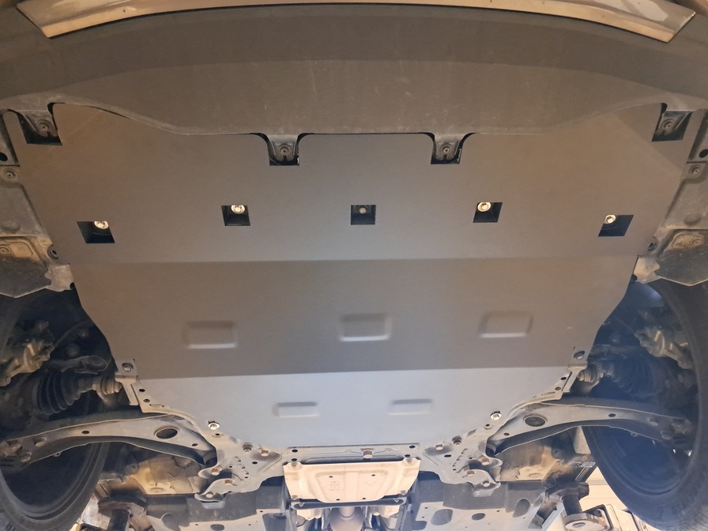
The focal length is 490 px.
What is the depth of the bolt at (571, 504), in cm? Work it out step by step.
Edges: (569, 495), (574, 514)
Real size: about 6.4 cm
Size in pixels = sqrt((574 - 569)^2 + (514 - 495)^2) = 20 px
Distance from the camera = focal length * real size / size in pixels = 490 * 6.4 / 20 = 156.8 cm
